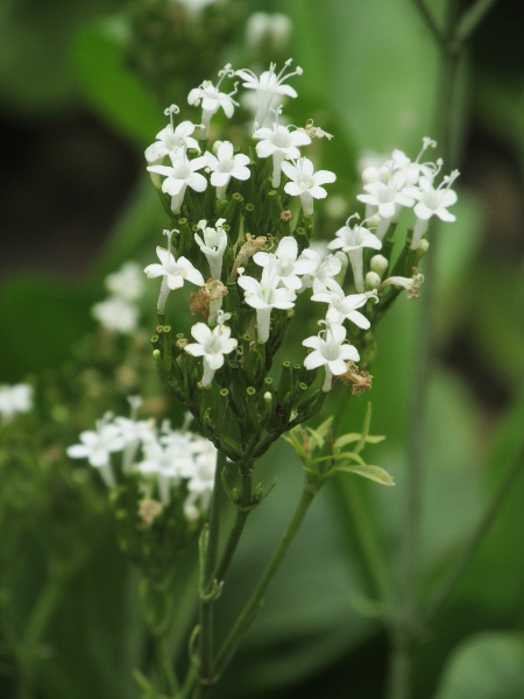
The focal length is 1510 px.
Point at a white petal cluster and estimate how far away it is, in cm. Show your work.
Location: (153, 457)
Opposite edges: (82, 432), (213, 479)
Apparent span = √((213 - 82)² + (479 - 432)²) = 139 px
Physical span ≈ 2.2 cm
Distance = focal length · physical span / apparent span = 1510 · 2.2 / 139 = 23.9 cm
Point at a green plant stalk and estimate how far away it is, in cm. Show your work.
Location: (211, 574)
Opposite edges: (202, 675), (220, 451)
Apparent span = √((220 - 202)² + (675 - 451)²) = 225 px
Physical span ≈ 3.2 cm
Distance = focal length · physical span / apparent span = 1510 · 3.2 / 225 = 21.5 cm
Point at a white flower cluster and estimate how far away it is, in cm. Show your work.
Location: (288, 255)
Opposite edges: (167, 127), (413, 297)
Apparent span = √((413 - 167)² + (297 - 127)²) = 299 px
Physical span ≈ 4.2 cm
Distance = focal length · physical span / apparent span = 1510 · 4.2 / 299 = 21.2 cm
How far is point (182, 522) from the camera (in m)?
0.242
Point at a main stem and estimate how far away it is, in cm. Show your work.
Location: (264, 579)
Opposite edges: (218, 675), (313, 486)
Apparent span = √((313 - 218)² + (675 - 486)²) = 212 px
Physical span ≈ 3.1 cm
Distance = focal length · physical span / apparent span = 1510 · 3.1 / 212 = 22.1 cm
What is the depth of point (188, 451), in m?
0.237
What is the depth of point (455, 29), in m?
0.277
